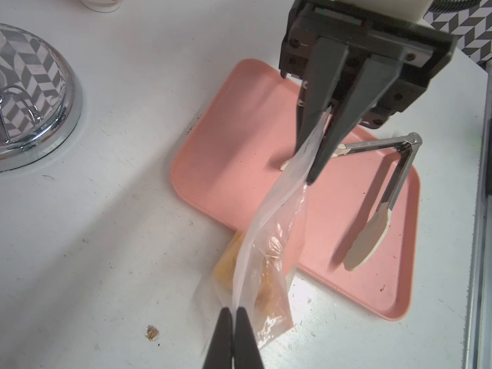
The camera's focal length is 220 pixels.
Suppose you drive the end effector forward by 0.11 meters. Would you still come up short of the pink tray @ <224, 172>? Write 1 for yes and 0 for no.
1
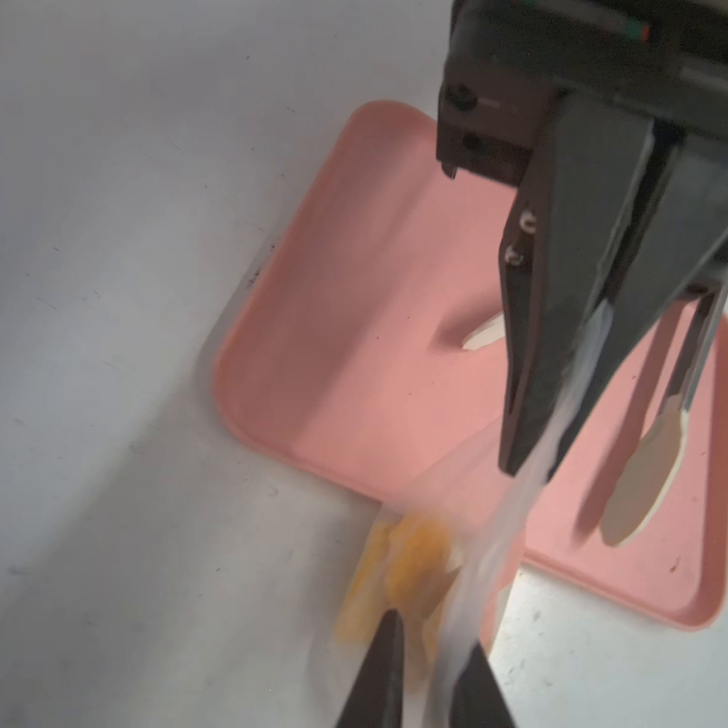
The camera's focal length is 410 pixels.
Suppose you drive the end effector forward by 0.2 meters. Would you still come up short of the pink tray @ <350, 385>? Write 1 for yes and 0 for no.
0
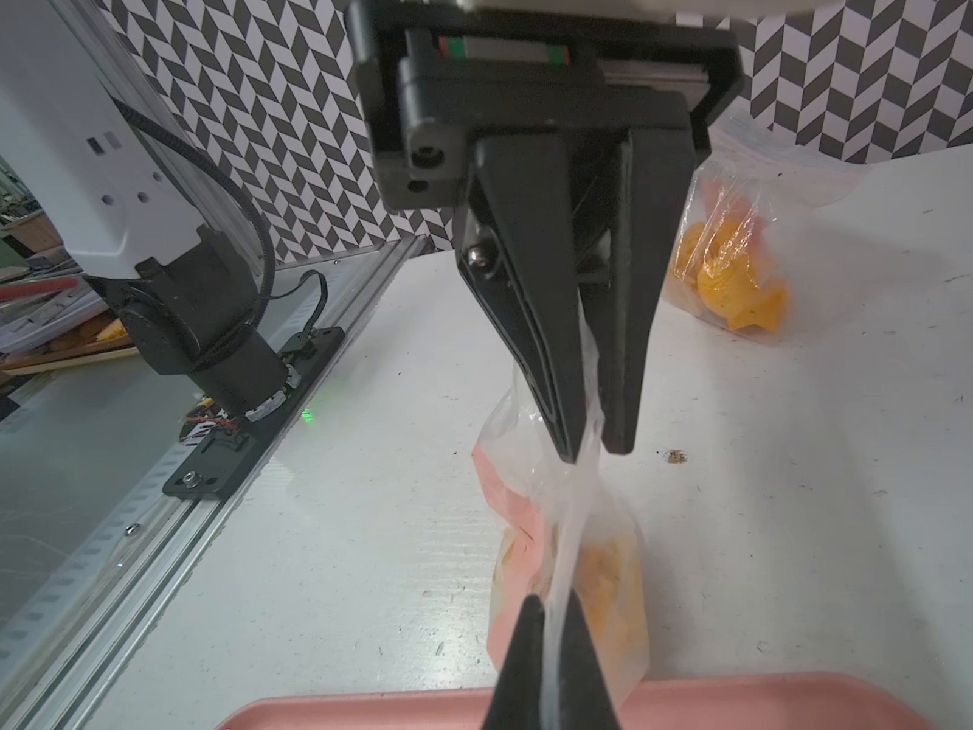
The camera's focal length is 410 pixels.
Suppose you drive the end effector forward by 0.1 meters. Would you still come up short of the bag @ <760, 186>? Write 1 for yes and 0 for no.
1
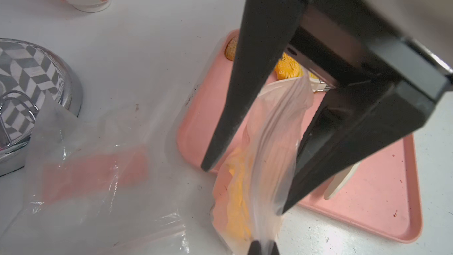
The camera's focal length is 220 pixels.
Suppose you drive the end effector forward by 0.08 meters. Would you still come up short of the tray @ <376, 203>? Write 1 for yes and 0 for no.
1
